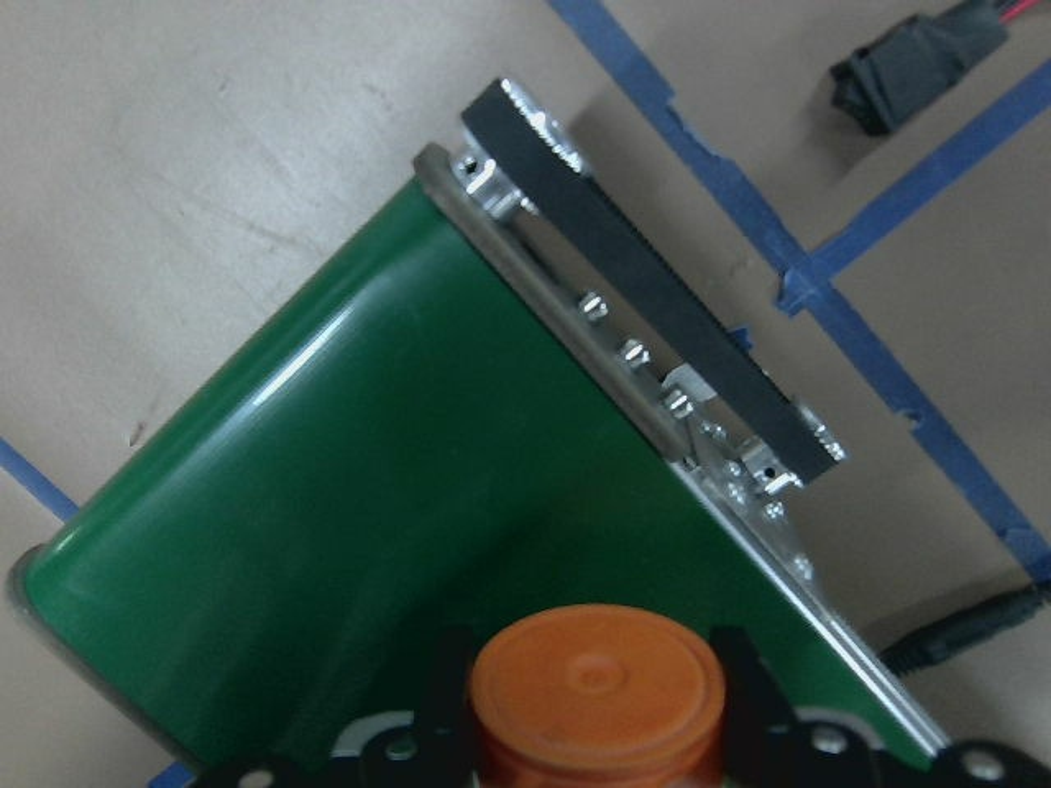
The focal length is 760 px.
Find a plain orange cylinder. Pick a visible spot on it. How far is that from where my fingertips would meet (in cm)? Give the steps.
Where the fingertips would meet: at (588, 670), depth: about 16.0 cm
Plain orange cylinder: at (593, 696), depth: about 13.3 cm
Ahead = object depth - fingertip depth = 13.3 - 16.0 = -2.7 cm
Right of the fingertips: about -0.1 cm
Down from the fingertips: about -0.5 cm
Distance = sqrt(ahead^2 + right^2 + down^2) = sqrt((-2.7)^2 + (-0.1)^2 + (-0.5)^2) = 2.7 cm
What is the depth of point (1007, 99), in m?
0.192
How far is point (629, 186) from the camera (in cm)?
21.0
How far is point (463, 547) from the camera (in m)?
0.171
